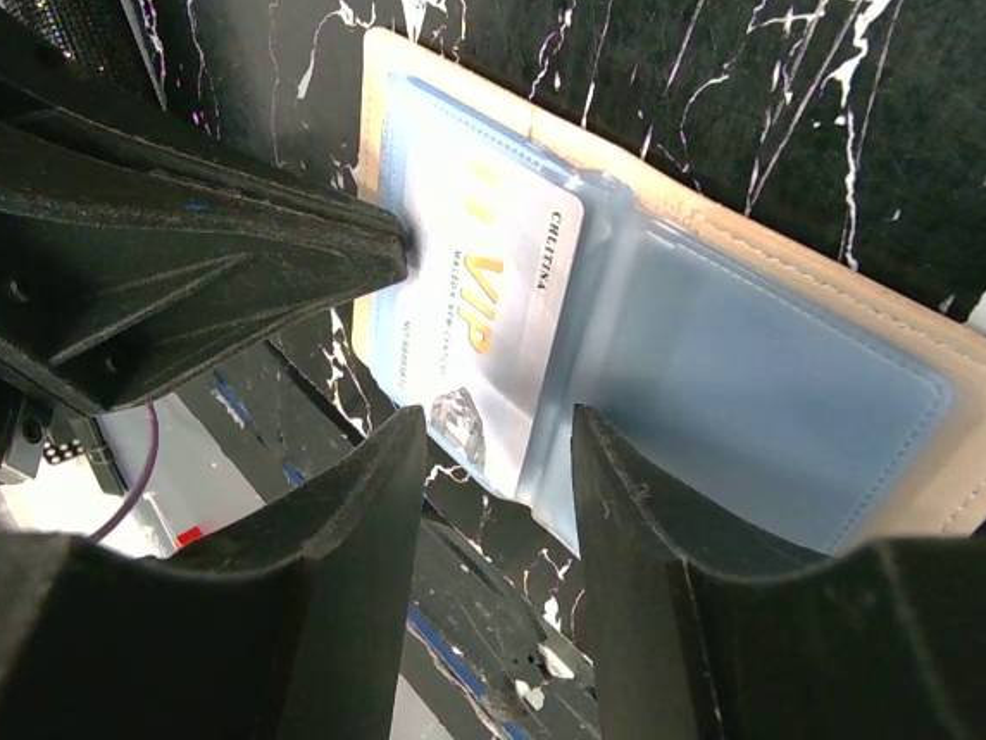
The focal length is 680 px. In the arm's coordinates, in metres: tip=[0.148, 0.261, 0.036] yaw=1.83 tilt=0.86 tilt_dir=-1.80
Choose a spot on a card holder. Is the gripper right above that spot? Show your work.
Card holder: at (842, 416)
Going straight down, the gripper lands at: (536, 400)
Error right in the image ≈ 0.062 m
Error up in the image ≈ 0.024 m (measured in the arm's xy plane; from this camera angle, the point appears below the landing spot)
Image right, in the arm's axes = (cos(yaw), sin(yaw)) = (cos(1.83), sin(1.83)) = (-0.256, 0.967)
Image up, in the arm's axes = (-sin(yaw), cos(yaw)) = (-0.967, -0.256)
Move = error right × image right + error up × image up = 0.062 × (-0.256, 0.967) + 0.024 × (-0.967, -0.256) = (-0.039, 0.054) m
Goal = tip + move = (0.148, 0.261) + (-0.039, 0.054) = (0.109, 0.315) m
Distance to move = √((-0.039)² + 0.054²) = 0.067 m
Lined up (within 0.02 m)? 0.067 ≥ 0.02, so no
